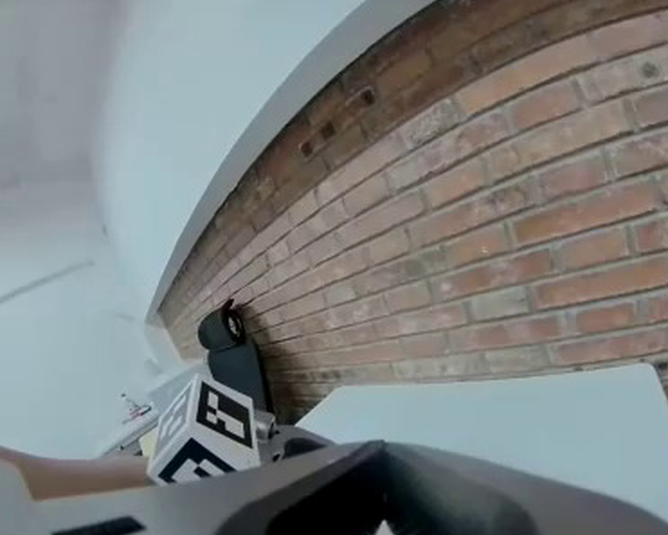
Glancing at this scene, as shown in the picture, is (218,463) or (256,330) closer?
(218,463)

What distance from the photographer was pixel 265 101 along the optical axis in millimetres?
483

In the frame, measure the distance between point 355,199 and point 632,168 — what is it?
0.492 meters

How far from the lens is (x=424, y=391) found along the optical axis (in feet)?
1.787

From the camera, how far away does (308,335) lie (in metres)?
0.812

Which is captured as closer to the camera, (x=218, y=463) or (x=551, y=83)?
(x=218, y=463)

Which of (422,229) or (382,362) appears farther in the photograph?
(382,362)

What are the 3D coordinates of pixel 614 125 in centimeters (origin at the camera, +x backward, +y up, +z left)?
(-23.7, 22.2, -36.6)

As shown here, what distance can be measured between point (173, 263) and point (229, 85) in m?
0.835

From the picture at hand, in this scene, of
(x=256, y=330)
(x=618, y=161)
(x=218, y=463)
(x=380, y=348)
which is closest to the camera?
(x=218, y=463)

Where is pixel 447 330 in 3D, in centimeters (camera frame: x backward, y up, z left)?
(-49.7, -12.4, -22.4)

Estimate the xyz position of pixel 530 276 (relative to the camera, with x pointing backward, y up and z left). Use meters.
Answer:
(-0.369, -0.006, -0.316)

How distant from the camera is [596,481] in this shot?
0.487 feet

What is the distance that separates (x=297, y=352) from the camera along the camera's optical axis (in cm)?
87.6

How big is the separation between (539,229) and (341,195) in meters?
0.399

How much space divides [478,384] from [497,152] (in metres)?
0.440

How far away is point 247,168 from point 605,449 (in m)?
0.901

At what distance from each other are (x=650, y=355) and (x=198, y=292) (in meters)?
1.582

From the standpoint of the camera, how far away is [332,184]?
1.990ft

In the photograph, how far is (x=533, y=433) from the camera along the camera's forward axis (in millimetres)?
274

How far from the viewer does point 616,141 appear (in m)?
0.240

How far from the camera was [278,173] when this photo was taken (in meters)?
0.714

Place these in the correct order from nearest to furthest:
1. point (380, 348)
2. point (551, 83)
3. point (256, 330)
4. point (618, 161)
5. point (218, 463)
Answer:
point (218, 463), point (618, 161), point (551, 83), point (380, 348), point (256, 330)
